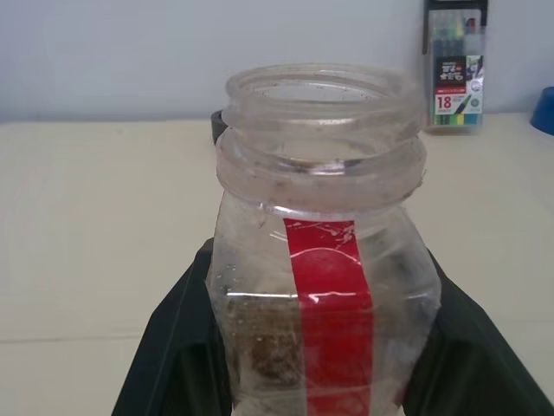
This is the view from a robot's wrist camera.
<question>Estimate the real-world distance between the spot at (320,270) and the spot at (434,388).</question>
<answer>approx. 3.2 cm</answer>
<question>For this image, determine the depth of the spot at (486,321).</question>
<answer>approx. 6.4 cm</answer>
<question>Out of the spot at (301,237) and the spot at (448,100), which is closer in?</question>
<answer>the spot at (301,237)</answer>
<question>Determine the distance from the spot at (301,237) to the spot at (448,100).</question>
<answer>approx. 46.3 cm</answer>
